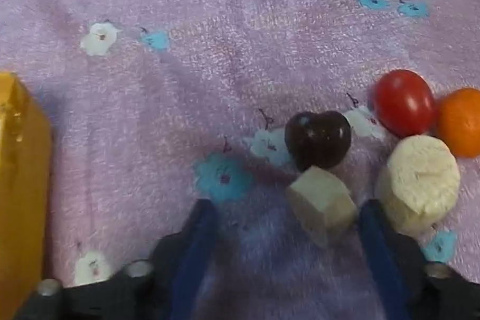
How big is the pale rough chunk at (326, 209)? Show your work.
Actual size ≈ 2.5 cm
Endpoints: (299, 176), (343, 230)
Size in pixels = √((343 - 299)² + (230 - 176)²) = 70 px
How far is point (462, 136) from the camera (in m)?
0.13
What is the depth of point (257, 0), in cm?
18.4
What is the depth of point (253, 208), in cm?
12.8
